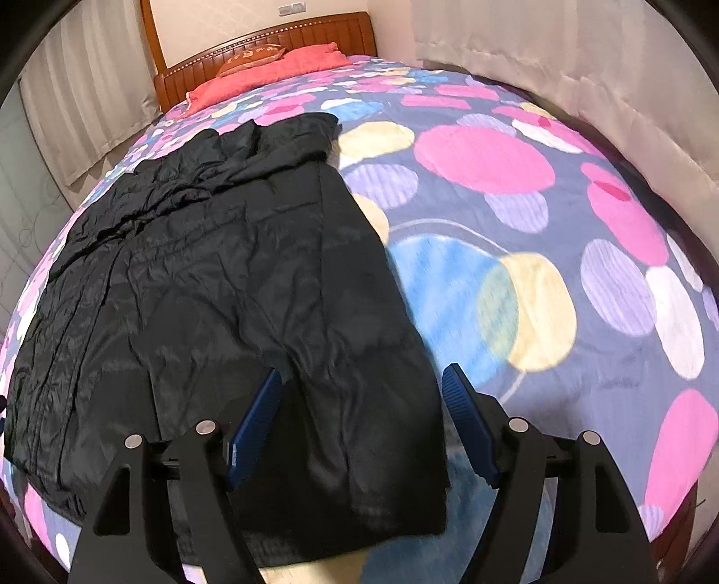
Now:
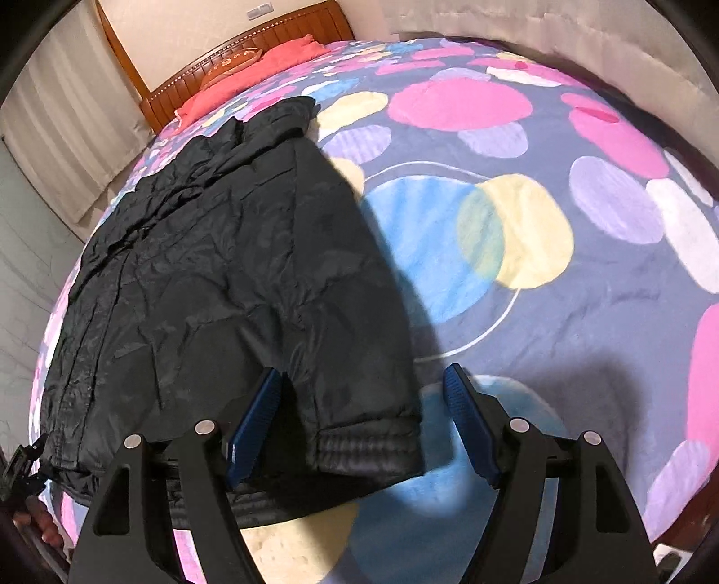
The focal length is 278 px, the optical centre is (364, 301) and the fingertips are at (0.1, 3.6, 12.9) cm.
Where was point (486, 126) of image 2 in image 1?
[512, 193]
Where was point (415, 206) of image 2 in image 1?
[439, 272]
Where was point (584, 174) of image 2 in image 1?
[594, 259]
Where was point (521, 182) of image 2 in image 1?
[539, 263]
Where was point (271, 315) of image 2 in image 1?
[290, 365]
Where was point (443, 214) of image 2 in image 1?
[465, 285]
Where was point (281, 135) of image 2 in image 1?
[305, 157]
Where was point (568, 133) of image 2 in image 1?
[584, 210]
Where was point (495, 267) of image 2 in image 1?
[507, 348]
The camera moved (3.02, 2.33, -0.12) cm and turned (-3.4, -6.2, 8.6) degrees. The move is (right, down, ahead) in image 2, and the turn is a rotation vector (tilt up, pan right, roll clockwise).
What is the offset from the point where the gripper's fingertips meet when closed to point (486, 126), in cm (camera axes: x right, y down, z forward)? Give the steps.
Same point in image 1: (512, 193)
Lens distortion: too large to triangulate
Depth by eye ~ 18.8 cm
Right of the camera ~ 10.6 cm
Down from the camera ~ -15.2 cm
Offset = (right, down, depth) - fingertips = (10.6, -15.2, 18.8) - (0.1, 3.6, 12.9) = (10.5, -18.8, 5.9) cm
Is that point where the fingertips would close? no
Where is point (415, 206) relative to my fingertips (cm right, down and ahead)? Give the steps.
Same point in image 1: (439, 272)
Lens distortion: small
Corrected for the turn = (439, 272) rotated by (3.4, 6.2, -8.6) degrees = (466, 240)
Parallax in x = 466 - 415 = 51 px
Pixels from centre = 466 - 364 = 102 px
Depth = (focal length * move right - pixels from centre * move ahead) / parallax = (278 * 3.02 - 102 * (-0.12)) / 51 = (839.56 - (-12.24)) / 51 = 851.8 / 51 = 16.7 cm
Right of the camera ~ 3.2 cm
Down from the camera ~ -6.0 cm
Offset = (right, down, depth) - fingertips = (3.2, -6.0, 16.7) - (0.1, 3.6, 12.9) = (3.1, -9.6, 3.8) cm
Is that point where the fingertips would close? no
